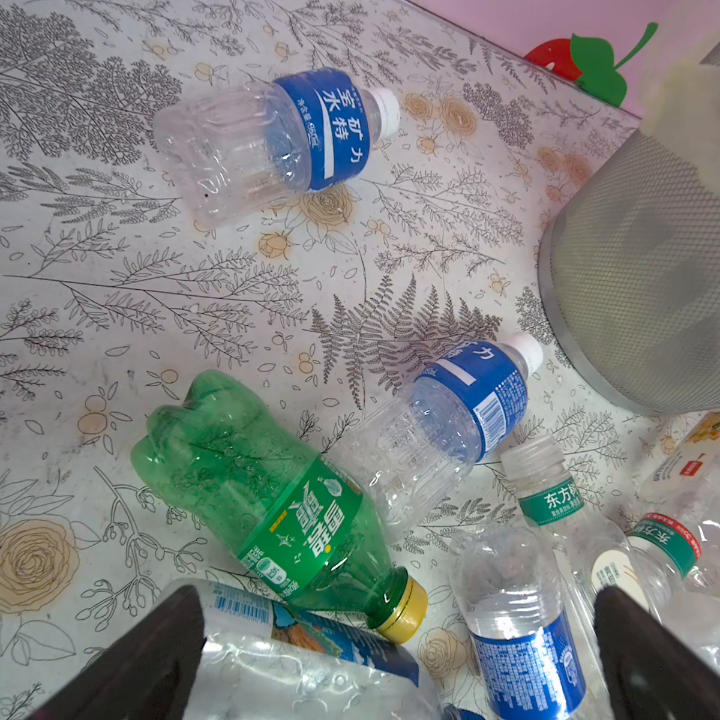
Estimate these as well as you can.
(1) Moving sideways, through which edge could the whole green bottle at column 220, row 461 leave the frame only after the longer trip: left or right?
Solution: right
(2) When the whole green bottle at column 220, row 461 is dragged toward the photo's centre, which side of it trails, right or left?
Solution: left
